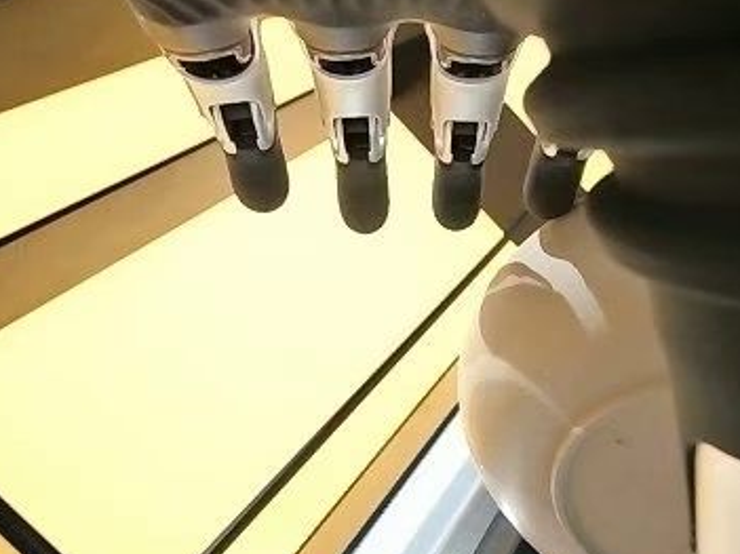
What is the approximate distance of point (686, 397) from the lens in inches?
2.71

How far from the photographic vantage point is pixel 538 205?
0.154 m

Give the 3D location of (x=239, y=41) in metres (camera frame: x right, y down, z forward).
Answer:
(-0.020, -0.035, 0.106)

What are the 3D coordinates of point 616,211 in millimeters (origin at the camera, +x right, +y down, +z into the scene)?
(24, -6, 64)

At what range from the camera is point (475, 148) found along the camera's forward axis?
0.161 metres

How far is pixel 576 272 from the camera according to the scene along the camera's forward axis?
5.78 inches

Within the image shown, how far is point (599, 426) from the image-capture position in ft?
0.483

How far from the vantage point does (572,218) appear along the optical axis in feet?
0.490

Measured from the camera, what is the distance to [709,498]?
71 mm

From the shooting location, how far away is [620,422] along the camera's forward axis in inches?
5.65

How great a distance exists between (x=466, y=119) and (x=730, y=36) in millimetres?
105

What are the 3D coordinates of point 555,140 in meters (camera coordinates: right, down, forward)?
(0.018, -0.013, 0.067)

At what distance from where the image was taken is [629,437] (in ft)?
0.473
